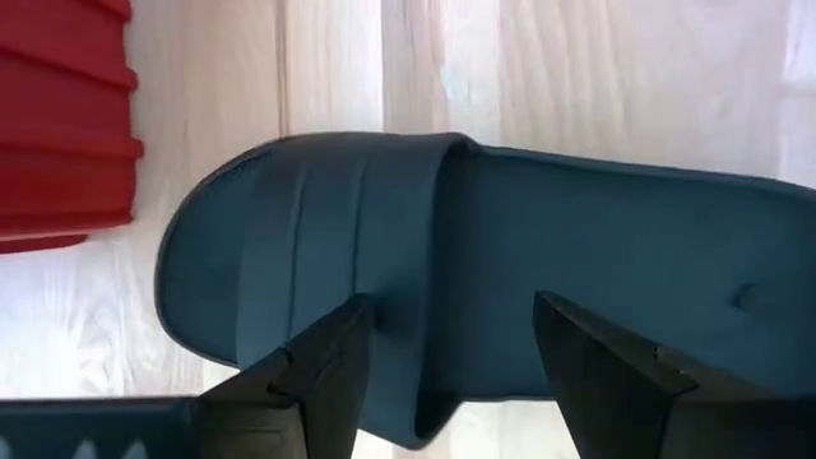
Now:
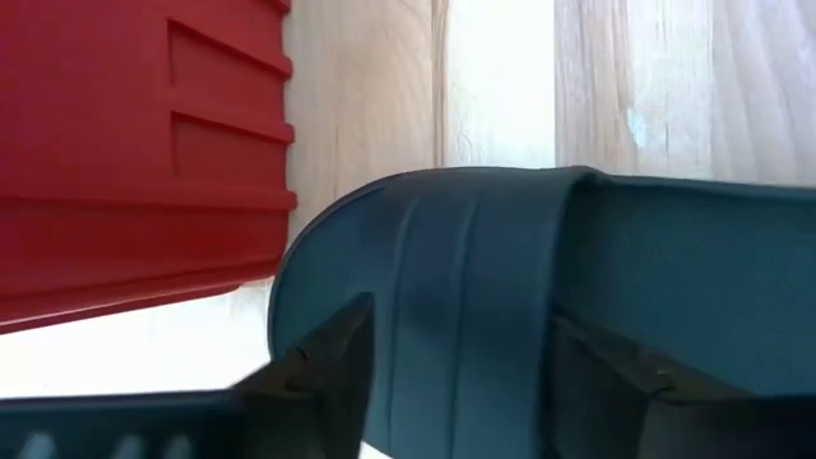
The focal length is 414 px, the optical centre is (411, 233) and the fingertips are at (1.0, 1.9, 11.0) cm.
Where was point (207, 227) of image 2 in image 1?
[33, 169]
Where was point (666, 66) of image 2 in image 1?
[467, 30]
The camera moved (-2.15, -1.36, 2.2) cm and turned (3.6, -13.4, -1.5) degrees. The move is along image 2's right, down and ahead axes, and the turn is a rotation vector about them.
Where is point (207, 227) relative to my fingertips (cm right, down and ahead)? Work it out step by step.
Match in image 1: (33, 169)
Lens distortion: small
With the camera's turn undone = (33, 169) rotated by (-3.6, 13.4, 1.5) degrees = (185, 196)
Parallax in y = 196 − 227 = -31 px
Pixels from centre = 196 − 233 = -37 px
Depth = (focal length × move down − pixels from centre × move ahead) / parallax = (414 × (-1.36) − (-37) × 2.2) / (-31) = (-563.04 − (-81.4)) / (-31) = -481.64 / (-31) = 15.5 cm
Right of the camera = (x − centre x) × depth / focal length = (207 − 411) × 15.5 / 414 = -7.6 cm
Down from the camera = (y − centre y) × depth / focal length = (227 − 233) × 15.5 / 414 = -0.2 cm
Offset = (right, down, depth) − fingertips = (-7.6, -0.2, 15.5) − (1.0, 1.9, 11.0) = (-8.6, -2.1, 4.5) cm
Would closing now pinch that exact spot? no
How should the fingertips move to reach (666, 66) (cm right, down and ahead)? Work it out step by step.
Match in image 1: (467, 30)
Lens distortion: small
With the camera's turn undone = (467, 30) rotated by (-3.6, 13.4, 1.5) degrees = (573, 53)
Parallax in x = 573 − 666 = -93 px
Pixels from centre = 573 − 411 = 162 px
Depth = (focal length × move right − pixels from centre × move ahead) / parallax = (414 × (-2.15) − 162 × 2.2) / (-93) = (-890.1 − 356.4) / (-93) = -1246.5 / (-93) = 13.4 cm
Right of the camera ≈ 8.4 cm
Down from the camera ≈ -5.5 cm
Offset = (right, down, depth) − fingertips = (8.4, -5.5, 13.4) − (1.0, 1.9, 11.0) = (7.4, -7.4, 2.4) cm
Would closing now pinch that exact spot? no
